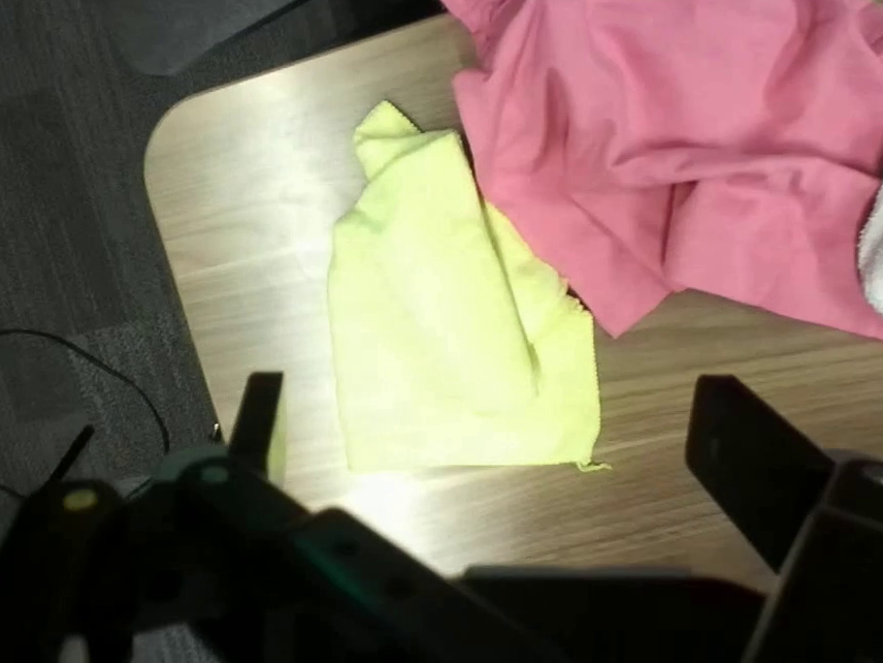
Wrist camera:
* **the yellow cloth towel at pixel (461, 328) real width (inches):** 6
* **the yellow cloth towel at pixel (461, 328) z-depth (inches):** 17
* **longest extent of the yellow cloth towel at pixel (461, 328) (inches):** 8
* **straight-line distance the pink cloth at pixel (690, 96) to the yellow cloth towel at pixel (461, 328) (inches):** 7
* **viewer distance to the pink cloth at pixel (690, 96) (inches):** 16
